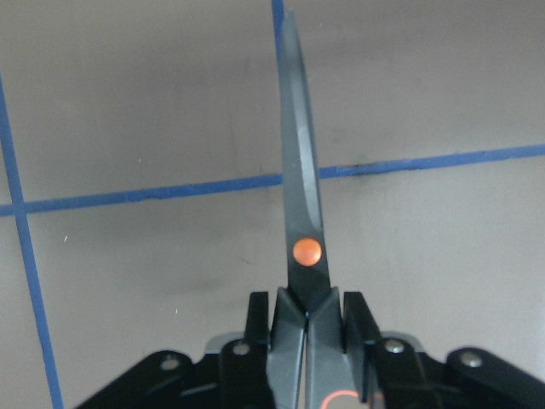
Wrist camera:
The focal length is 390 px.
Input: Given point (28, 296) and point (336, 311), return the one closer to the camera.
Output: Point (336, 311)
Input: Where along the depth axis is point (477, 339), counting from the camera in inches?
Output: About 14.6 inches
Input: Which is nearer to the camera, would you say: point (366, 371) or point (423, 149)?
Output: Point (366, 371)
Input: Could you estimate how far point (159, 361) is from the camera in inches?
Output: About 4.2 inches
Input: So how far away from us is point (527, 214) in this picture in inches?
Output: About 14.4 inches
